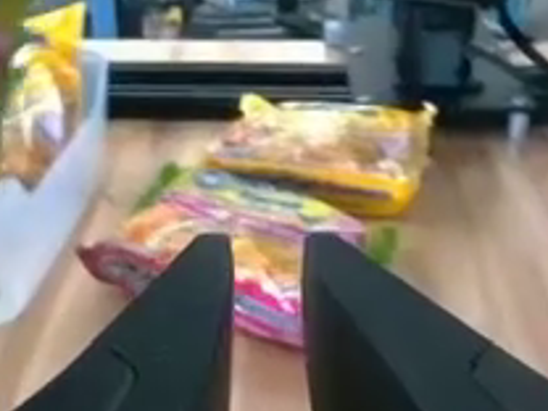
Which lies at a shorter distance from the camera: the surface at column 446, row 299 or the surface at column 428, row 35?
Options: the surface at column 428, row 35 | the surface at column 446, row 299
=> the surface at column 446, row 299
How far does the surface at column 509, row 146 lie from the point of view of this shot?
Options: 60.4 cm | 36.4 cm
=> 60.4 cm
Camera distance of the surface at column 114, row 388?
Options: 6.6 cm | 36.4 cm | 11.7 cm | 20.6 cm
=> 6.6 cm
From this vantage point, how far off is the surface at column 17, row 349?
Options: 40.7 cm | 65.0 cm
=> 40.7 cm
Is the surface at column 256, row 338 less than 30 cm from the camera?
Options: No | Yes
=> No
Depth estimate for the surface at column 267, row 3, please.
Options: 283.9 cm | 475.4 cm
=> 283.9 cm
